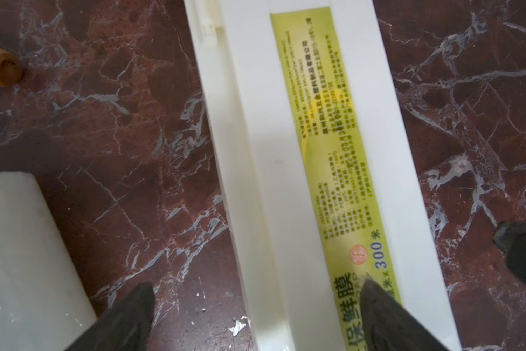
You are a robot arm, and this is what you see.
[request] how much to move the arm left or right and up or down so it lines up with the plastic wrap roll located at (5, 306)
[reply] 4.6 in to the left; 0.7 in down
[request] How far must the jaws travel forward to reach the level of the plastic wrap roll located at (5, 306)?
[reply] 0.3 in
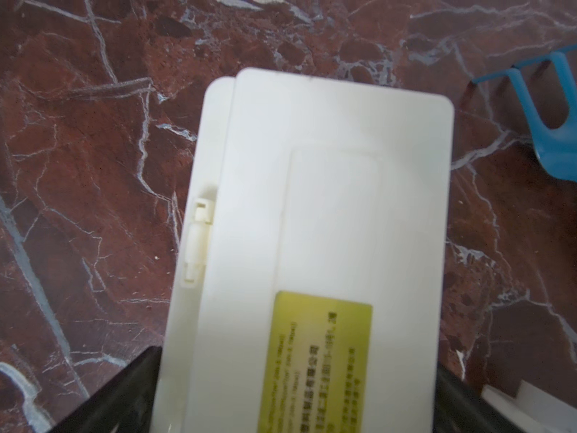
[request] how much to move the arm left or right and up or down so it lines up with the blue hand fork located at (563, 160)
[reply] 7.0 in to the right; 2.0 in up
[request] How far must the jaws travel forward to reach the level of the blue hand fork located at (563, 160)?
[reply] 3.7 in
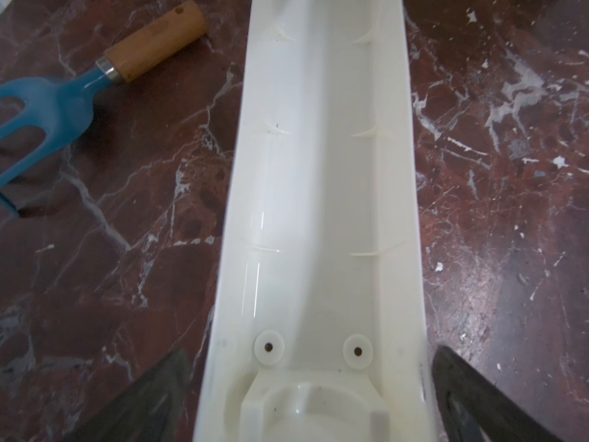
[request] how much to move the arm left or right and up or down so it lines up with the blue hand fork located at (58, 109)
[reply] 6.8 in to the left; 2.9 in up
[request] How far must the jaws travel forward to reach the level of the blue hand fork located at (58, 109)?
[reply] 4.8 in
